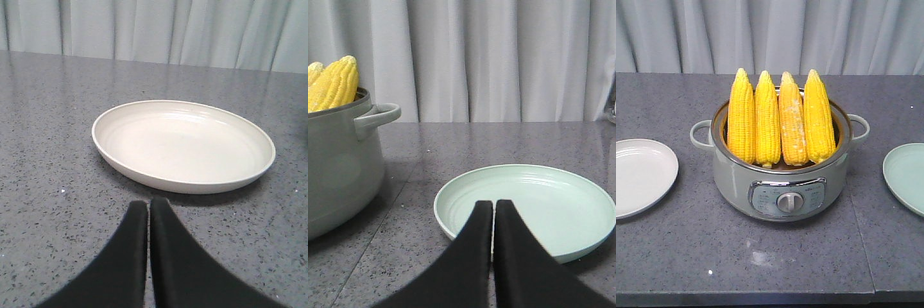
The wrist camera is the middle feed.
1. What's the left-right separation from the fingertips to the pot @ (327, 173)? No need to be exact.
Probably 6 inches left.
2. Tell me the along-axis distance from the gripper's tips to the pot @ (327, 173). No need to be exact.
Roughly 7 inches ahead of the tips.
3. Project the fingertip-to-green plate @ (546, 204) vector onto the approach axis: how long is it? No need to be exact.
9 inches forward.
